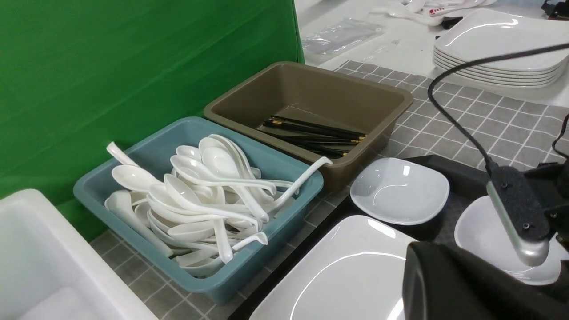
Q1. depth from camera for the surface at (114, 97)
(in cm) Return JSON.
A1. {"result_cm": 58.5}

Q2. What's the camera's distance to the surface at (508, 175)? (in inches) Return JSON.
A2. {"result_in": 13.7}

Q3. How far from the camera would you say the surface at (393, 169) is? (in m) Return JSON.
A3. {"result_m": 0.622}

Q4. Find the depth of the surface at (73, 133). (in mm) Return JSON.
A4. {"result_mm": 559}

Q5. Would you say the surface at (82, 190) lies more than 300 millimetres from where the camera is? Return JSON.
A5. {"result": true}

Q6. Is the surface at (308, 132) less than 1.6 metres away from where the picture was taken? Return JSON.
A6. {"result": true}

